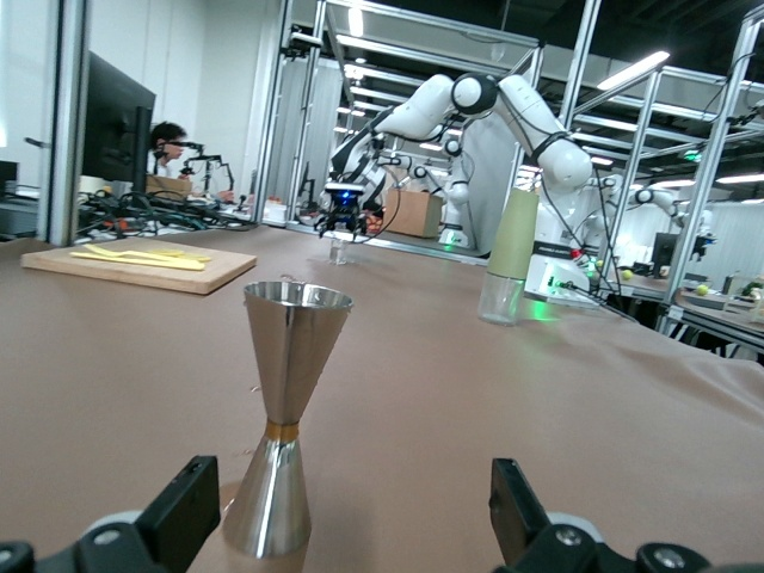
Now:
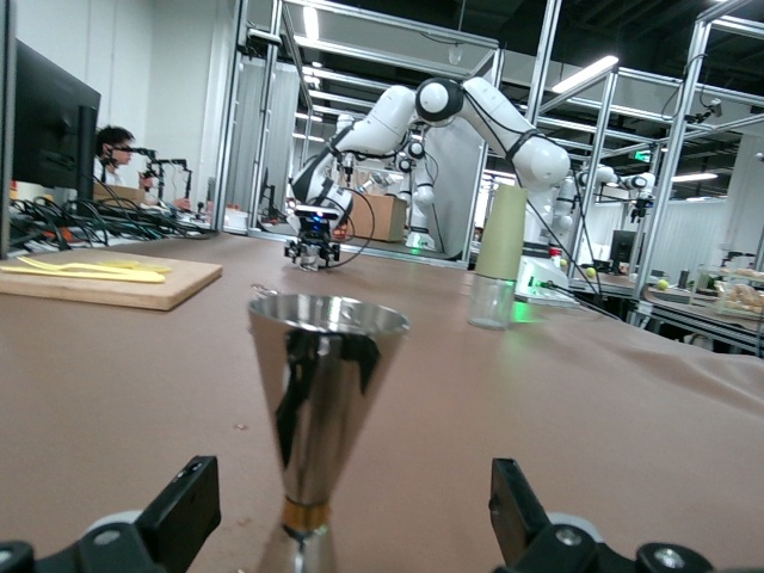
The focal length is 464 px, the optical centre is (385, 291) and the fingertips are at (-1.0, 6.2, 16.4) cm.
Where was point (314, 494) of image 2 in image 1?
[286, 416]
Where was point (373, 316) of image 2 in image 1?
[331, 298]
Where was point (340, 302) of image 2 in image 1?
[313, 288]
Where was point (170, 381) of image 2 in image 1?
[202, 351]
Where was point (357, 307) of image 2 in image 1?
[327, 290]
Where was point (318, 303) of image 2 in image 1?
[296, 288]
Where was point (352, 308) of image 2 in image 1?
[320, 292]
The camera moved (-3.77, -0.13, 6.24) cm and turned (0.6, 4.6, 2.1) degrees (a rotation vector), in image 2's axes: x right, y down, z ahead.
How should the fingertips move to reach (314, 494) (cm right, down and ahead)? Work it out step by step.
In image 1: (286, 416)
Lens distortion: small
With the camera's turn undone = (286, 416) rotated by (-0.6, -4.6, -2.1) degrees = (251, 428)
Parallax in y = 428 - 494 = -66 px
Pixels from centre = 428 - 291 = 137 px
Depth = (focal length * move down - pixels from centre * move ahead) / parallax = (464 * (-0.13) - 137 * 6.24) / (-66) = (-60.32 - 854.88) / (-66) = -915.2 / (-66) = 13.9 cm
Right of the camera = (x - centre x) * depth / focal length = (314 - 385) * 13.9 / 464 = -2.1 cm
Down from the camera = (y - centre y) * depth / focal length = (494 - 291) * 13.9 / 464 = 6.1 cm
Offset = (right, down, depth) - fingertips = (-2.1, 6.1, 13.9) - (-1.0, 6.2, 16.4) = (-1.1, -0.1, -2.5) cm
Between the fingers? maybe
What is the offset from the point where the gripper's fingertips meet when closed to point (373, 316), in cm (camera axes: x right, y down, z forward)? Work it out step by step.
In image 1: (331, 298)
Lens distortion: small
With the camera's turn undone = (331, 298) rotated by (-0.6, -4.6, -2.1) degrees = (293, 306)
Parallax in x = 293 - 373 = -80 px
Pixels from centre = 293 - 385 = -92 px
Depth = (focal length * move right - pixels from centre * move ahead) / parallax = (464 * (-3.77) - (-92) * 6.24) / (-80) = (-1749.28 - (-574.08)) / (-80) = -1175.2 / (-80) = 14.7 cm
Right of the camera = (x - centre x) * depth / focal length = (373 - 385) * 14.7 / 464 = -0.4 cm
Down from the camera = (y - centre y) * depth / focal length = (316 - 291) * 14.7 / 464 = 0.8 cm
Offset = (right, down, depth) - fingertips = (-0.4, 0.8, 14.7) - (-1.0, 6.2, 16.4) = (0.6, -5.4, -1.7) cm
Between the fingers? no
